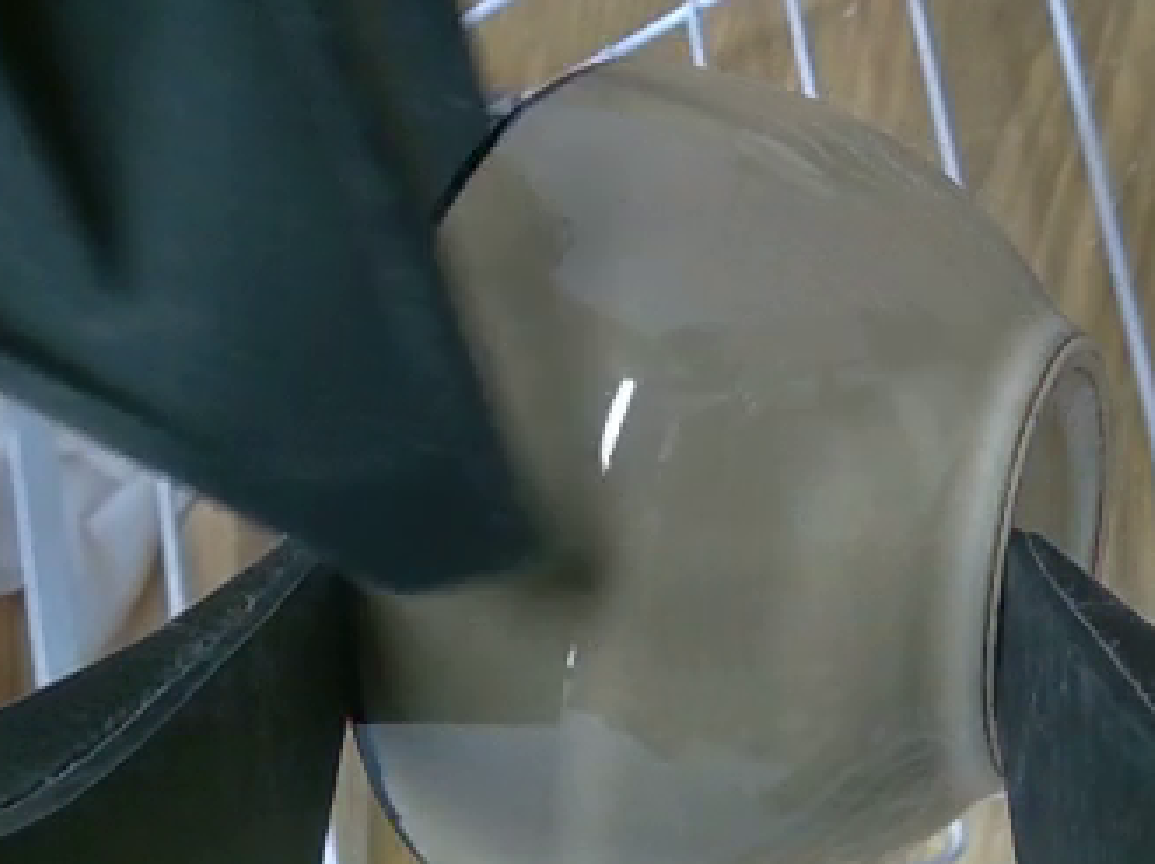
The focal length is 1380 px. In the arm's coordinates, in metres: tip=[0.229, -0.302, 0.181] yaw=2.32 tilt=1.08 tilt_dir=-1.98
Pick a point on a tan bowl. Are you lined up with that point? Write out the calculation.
Tan bowl: at (789, 390)
Where the gripper would land if lowered straight down: (682, 560)
Error right in the image ≈ 0.018 m
Error up in the image ≈ 0.018 m
Image right, in the arm's axes = (cos(yaw), sin(yaw)) = (cos(2.32), sin(2.32)) = (-0.681, 0.732)
Image up, in the arm's axes = (-sin(yaw), cos(yaw)) = (-0.732, -0.681)
Move = error right × image right + error up × image up = 0.018 × (-0.681, 0.732) + 0.018 × (-0.732, -0.681) = (-0.025, 0.001) m
Target = tip + move = (0.229, -0.302) + (-0.025, 0.001) = (0.204, -0.301) m
Distance to move = √((-0.025)² + 0.001²) = 0.025 m
Lined up (within 0.02 m)? 0.025 ≥ 0.02, so no
